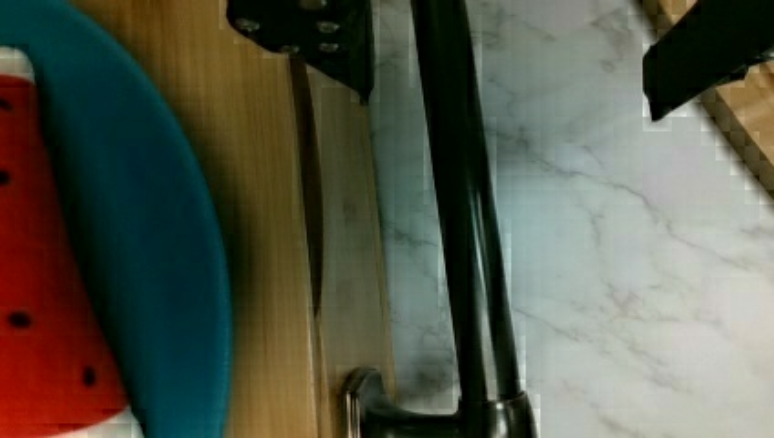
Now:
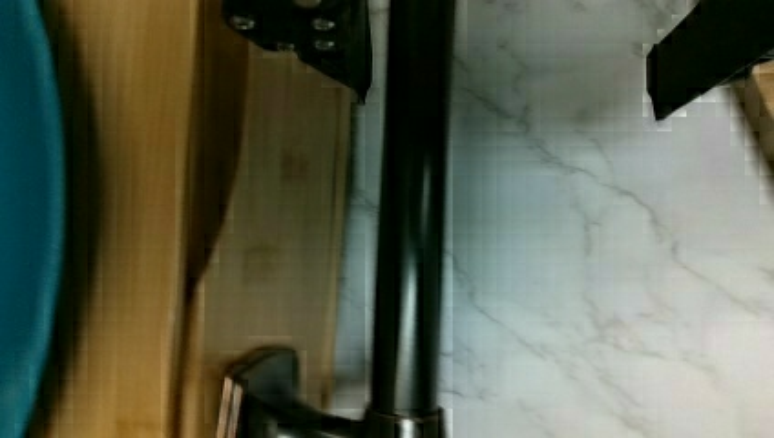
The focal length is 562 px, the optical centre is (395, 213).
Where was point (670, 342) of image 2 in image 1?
[681, 305]
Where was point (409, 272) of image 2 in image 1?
[480, 275]
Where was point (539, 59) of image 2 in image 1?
[525, 86]
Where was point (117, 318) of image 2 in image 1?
[261, 356]
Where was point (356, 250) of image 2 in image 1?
[395, 276]
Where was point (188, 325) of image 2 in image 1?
[318, 352]
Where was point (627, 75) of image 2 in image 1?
[601, 89]
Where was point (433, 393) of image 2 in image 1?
[516, 378]
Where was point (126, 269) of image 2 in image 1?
[262, 314]
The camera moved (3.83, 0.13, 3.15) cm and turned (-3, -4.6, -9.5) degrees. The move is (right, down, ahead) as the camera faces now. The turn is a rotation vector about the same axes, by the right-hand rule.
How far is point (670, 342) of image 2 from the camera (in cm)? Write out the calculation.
Match in image 1: (681, 305)
Lens distortion: small
Without the rotation = (681, 305) rotated by (3, 4.6, 9.5) degrees = (719, 330)
Shift in x = 719 - 670 = 49 px
Pixels from centre = 719 - 395 = 324 px
Depth = (focal length * move right - pixels from centre * move ahead) / shift = (562 * 3.83 - 324 * 3.15) / 49 = (2152.46 - 1020.6) / 49 = 1131.86 / 49 = 23.1 cm
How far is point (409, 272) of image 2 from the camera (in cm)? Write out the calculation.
Match in image 1: (480, 275)
Lens distortion: small
Without the rotation = (480, 275) rotated by (3, 4.6, 9.5) degrees = (517, 263)
Shift in x = 517 - 409 = 108 px
Pixels from centre = 517 - 395 = 122 px
Depth = (focal length * move right - pixels from centre * move ahead) / shift = (562 * 3.83 - 122 * 3.15) / 108 = (2152.46 - 384.3) / 108 = 1768.16 / 108 = 16.4 cm
